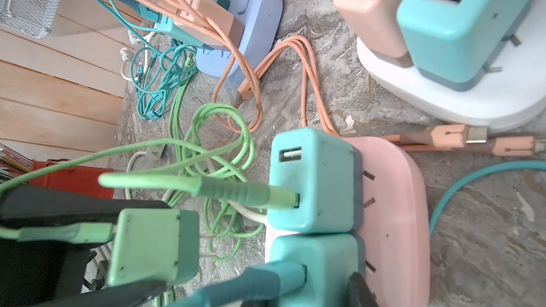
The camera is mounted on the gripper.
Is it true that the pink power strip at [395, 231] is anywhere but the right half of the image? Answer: No
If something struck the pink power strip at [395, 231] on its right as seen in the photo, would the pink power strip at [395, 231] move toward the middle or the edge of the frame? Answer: The middle
